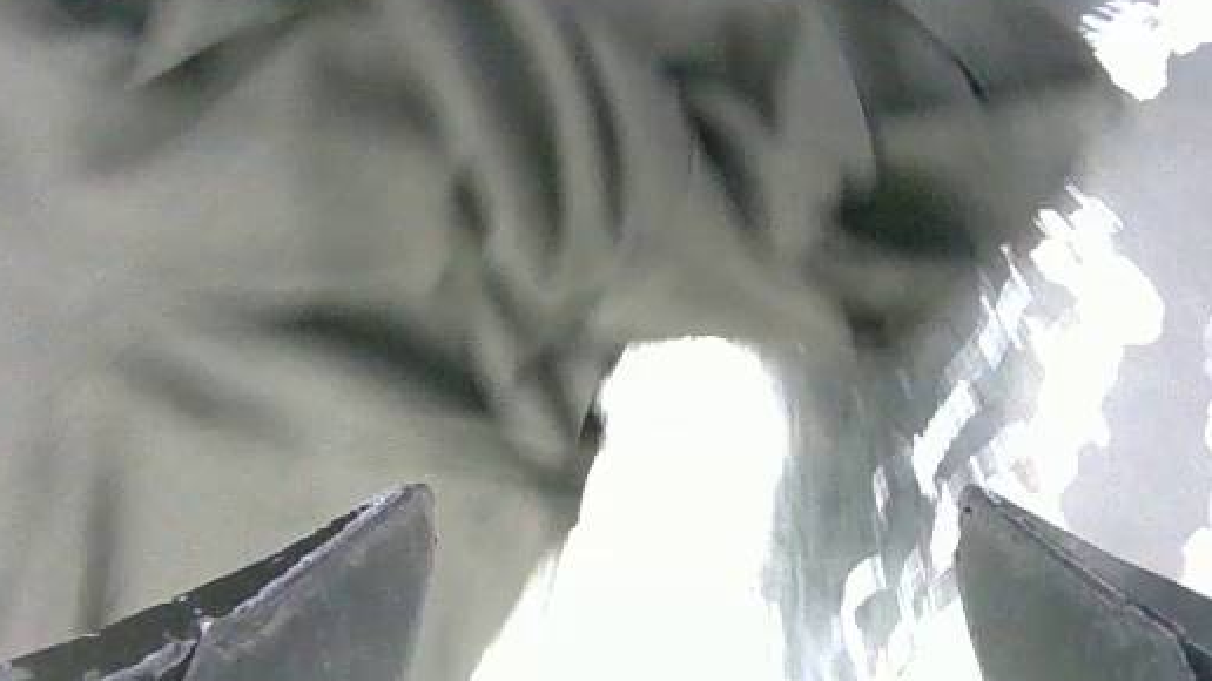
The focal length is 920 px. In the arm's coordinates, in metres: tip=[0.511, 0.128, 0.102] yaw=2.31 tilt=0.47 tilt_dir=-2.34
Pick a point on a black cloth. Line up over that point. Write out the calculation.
Black cloth: at (189, 308)
Going straight down, the gripper lands at: (700, 332)
Gap right in the picture ≈ -0.130 m
Gap up in the picture ≈ 0.006 m
Picture right, in the arm's axes = (cos(yaw), sin(yaw)) = (cos(2.31), sin(2.31)) = (-0.674, 0.739)
Picture up, in the arm's axes = (-sin(yaw), cos(yaw)) = (-0.739, -0.674)
Move = gap right × picture right + gap up × picture up = -0.130 × (-0.674, 0.739) + 0.006 × (-0.739, -0.674) = (0.083, -0.100) m
New position = tip + move = (0.511, 0.128) + (0.083, -0.100) = (0.594, 0.028) m
Length of the move = √(0.083² + (-0.100)²) = 0.130 m
Lined up before the move (within 0.02 m)? 0.130 ≥ 0.02, so no
